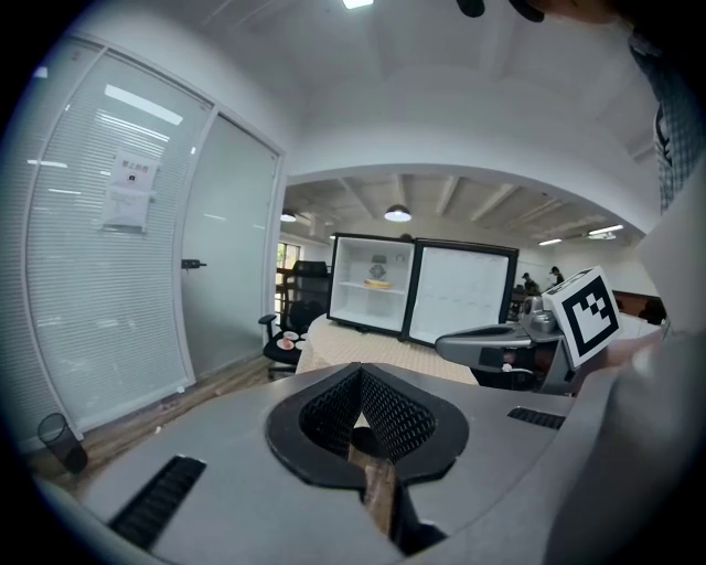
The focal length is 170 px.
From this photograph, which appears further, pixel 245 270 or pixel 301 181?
pixel 301 181

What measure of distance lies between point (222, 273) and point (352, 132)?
1993mm

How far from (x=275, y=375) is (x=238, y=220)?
4.901ft

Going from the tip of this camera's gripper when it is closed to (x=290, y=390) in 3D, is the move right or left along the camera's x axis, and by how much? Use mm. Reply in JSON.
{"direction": "left", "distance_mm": 40}

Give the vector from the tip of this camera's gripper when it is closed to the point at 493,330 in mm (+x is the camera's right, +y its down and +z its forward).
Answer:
(149, 3, 47)

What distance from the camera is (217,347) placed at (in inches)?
48.34

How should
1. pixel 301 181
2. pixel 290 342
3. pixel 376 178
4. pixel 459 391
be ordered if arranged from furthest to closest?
pixel 376 178, pixel 301 181, pixel 290 342, pixel 459 391

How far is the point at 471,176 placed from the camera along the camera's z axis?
127.2 cm

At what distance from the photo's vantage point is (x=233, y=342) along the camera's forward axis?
1.400 m

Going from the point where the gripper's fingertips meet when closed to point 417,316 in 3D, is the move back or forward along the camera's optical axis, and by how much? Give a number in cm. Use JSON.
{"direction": "forward", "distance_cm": 56.3}

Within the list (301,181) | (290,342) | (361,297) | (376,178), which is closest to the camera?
(361,297)

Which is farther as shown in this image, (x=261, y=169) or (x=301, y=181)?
(x=301, y=181)

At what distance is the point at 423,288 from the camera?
658mm

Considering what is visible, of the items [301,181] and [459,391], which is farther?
[301,181]

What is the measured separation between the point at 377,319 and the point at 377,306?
5.09 inches

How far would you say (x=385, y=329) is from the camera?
0.775m

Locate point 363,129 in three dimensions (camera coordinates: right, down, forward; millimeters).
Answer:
(69, -1681, 1473)

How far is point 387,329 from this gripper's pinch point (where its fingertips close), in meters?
0.699

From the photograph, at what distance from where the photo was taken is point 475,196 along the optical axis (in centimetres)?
296.8

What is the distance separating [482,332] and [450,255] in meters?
0.519

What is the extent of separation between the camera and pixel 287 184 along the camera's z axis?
6.556ft

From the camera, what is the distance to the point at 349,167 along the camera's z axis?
1.551 meters

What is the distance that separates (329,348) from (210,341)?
132.9 centimetres

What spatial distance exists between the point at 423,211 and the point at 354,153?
2.610 metres

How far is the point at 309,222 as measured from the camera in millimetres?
4296

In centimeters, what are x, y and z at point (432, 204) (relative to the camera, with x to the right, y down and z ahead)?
(175.3, -177.5, 347.9)

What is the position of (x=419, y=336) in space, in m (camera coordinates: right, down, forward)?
(0.260, 0.228, 0.652)
